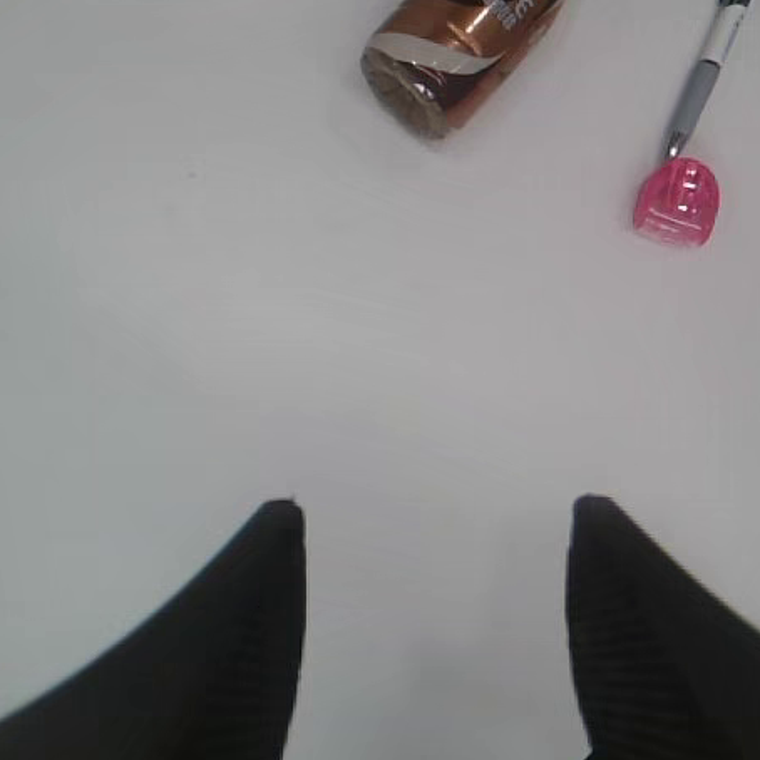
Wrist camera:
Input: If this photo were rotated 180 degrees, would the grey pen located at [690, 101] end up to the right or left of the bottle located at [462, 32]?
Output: left
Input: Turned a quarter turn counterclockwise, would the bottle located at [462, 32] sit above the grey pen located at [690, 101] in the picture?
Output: no
